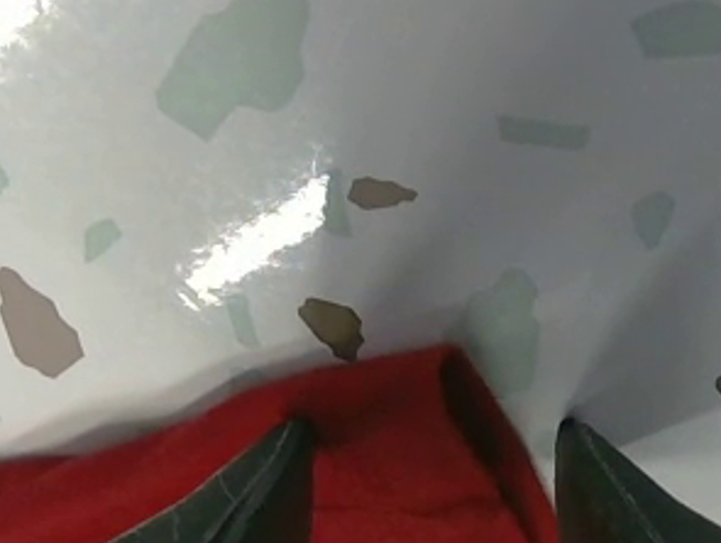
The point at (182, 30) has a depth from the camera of 115 mm.
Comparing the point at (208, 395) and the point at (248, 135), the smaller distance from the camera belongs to the point at (248, 135).
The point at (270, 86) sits 118 mm from the camera.
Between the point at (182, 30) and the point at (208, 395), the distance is 63 mm.
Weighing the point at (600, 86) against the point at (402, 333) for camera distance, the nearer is the point at (600, 86).
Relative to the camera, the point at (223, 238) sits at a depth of 135 mm.
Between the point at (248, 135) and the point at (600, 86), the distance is 44 mm.
